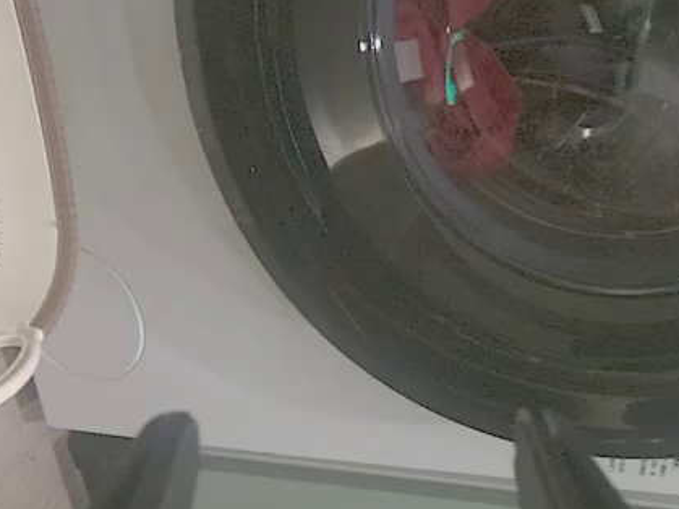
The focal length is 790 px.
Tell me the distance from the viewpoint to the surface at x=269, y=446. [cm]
about 63.3 centimetres
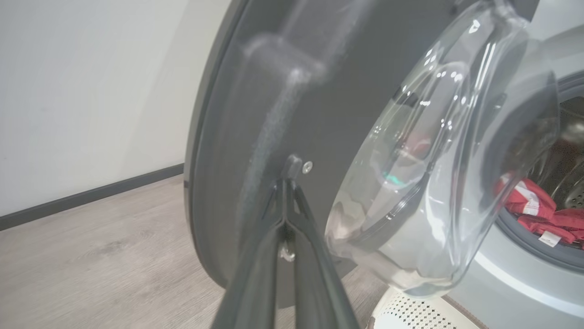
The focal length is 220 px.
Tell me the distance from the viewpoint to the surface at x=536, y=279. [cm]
about 41.9 centimetres
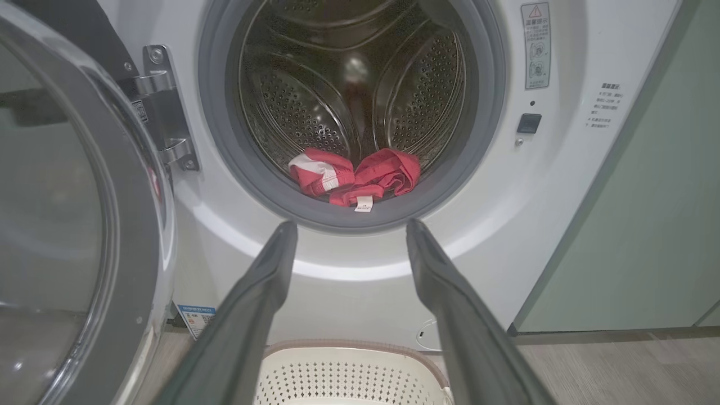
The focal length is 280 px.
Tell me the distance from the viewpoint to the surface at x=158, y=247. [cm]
about 20.6 centimetres
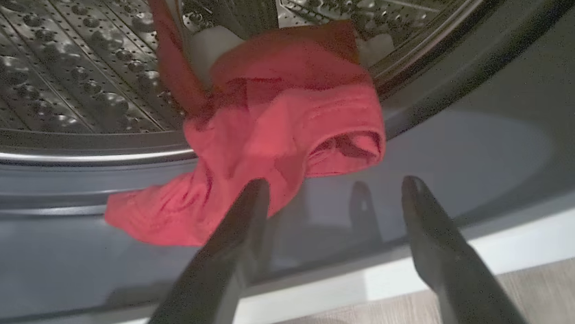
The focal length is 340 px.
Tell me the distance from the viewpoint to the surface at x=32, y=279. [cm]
about 17.5 centimetres
